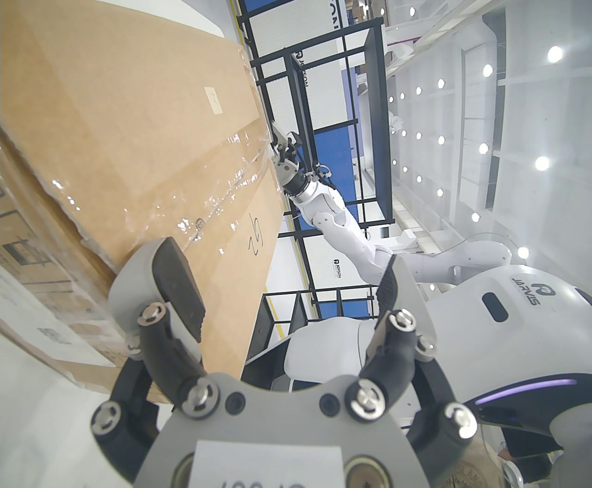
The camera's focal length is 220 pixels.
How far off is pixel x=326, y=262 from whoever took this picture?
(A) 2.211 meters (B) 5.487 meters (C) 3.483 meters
C
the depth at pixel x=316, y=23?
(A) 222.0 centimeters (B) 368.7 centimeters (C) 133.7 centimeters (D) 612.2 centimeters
A
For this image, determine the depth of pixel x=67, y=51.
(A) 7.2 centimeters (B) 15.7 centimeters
A
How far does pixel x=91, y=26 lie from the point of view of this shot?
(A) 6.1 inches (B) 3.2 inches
B
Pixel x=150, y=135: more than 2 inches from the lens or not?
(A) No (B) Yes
B
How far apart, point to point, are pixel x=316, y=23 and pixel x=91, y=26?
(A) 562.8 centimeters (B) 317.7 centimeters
B
